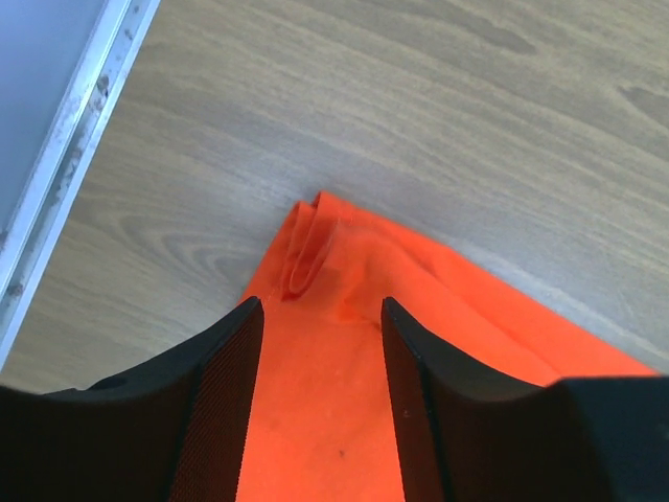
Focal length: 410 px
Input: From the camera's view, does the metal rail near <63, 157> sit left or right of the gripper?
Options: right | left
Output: left
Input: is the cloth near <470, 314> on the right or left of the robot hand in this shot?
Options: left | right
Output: right
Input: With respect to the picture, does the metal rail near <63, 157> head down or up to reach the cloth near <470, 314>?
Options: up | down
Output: down
